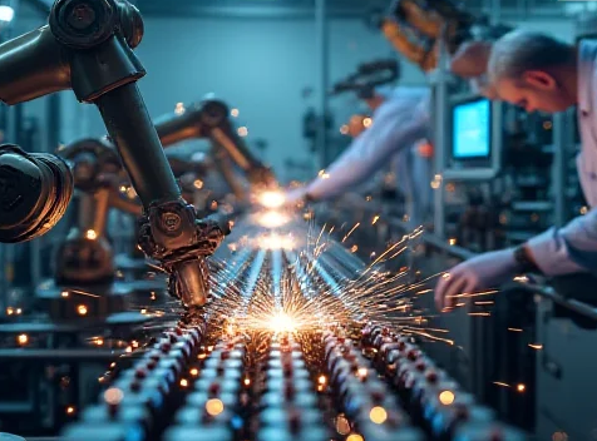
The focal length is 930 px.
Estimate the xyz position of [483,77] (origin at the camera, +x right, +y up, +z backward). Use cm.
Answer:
(101, 79, -510)

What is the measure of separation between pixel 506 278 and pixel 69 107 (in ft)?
27.2

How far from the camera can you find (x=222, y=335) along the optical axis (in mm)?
1354

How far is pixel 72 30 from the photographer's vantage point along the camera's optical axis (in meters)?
1.14

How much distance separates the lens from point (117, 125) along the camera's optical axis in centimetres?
119

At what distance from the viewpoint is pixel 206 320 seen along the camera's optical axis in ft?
4.55

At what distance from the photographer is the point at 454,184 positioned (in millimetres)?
8258

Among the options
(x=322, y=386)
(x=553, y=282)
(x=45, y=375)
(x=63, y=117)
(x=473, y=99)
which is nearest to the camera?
(x=322, y=386)

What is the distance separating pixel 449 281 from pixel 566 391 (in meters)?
1.17

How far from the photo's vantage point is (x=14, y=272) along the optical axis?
25.7 feet

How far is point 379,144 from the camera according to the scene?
6.42m

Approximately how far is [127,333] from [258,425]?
4.25 ft

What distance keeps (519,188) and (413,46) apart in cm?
176

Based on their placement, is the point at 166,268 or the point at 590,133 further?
the point at 590,133

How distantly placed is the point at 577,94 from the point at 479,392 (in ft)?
3.26

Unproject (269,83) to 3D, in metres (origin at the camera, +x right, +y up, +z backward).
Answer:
(-0.43, 2.00, -13.52)

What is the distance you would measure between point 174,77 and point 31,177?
39.6 ft

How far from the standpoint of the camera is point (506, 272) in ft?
7.75

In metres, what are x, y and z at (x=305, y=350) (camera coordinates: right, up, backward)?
(0.01, -0.18, -1.28)

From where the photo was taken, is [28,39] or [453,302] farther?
[453,302]

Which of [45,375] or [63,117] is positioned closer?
[45,375]

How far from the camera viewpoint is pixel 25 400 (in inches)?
173

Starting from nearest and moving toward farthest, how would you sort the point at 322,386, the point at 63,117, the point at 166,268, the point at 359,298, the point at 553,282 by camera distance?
the point at 322,386
the point at 166,268
the point at 359,298
the point at 553,282
the point at 63,117
